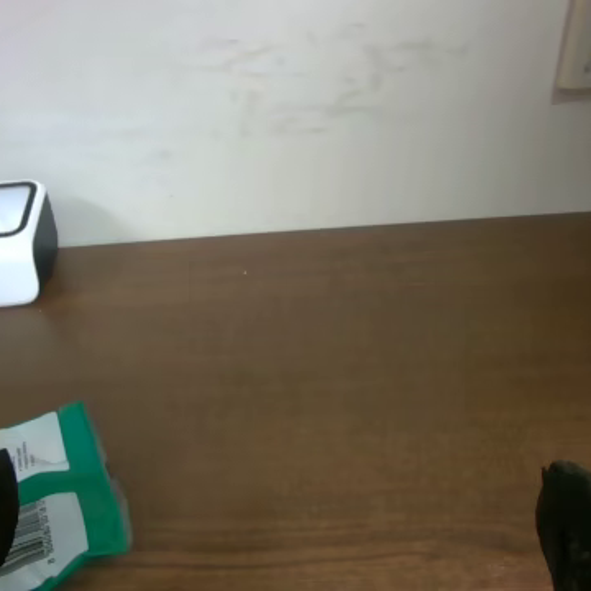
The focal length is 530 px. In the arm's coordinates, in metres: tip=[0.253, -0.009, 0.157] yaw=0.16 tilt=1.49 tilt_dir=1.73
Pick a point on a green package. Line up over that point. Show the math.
Green package: at (46, 494)
Spot straight below the gripper: below the picture
Offset right in the picture: about -0.131 m
Offset up in the picture: about 0.134 m
Picture right, in the arm's axes = (cos(yaw), sin(yaw)) = (cos(0.16), sin(0.16)) = (0.987, 0.159)
Picture up, in the arm's axes = (-sin(yaw), cos(yaw)) = (-0.159, 0.987)
Move = offset right * picture right + offset up * picture up = -0.131 * (0.987, 0.159) + 0.134 * (-0.159, 0.987) = (-0.151, 0.111) m
Goal = tip + move = (0.253, -0.009) + (-0.151, 0.111) = (0.102, 0.102) m
Distance to move = sqrt((-0.151)^2 + 0.111^2) = 0.187 m
Lined up already (within 0.02 m)? 0.187 >= 0.02, so no
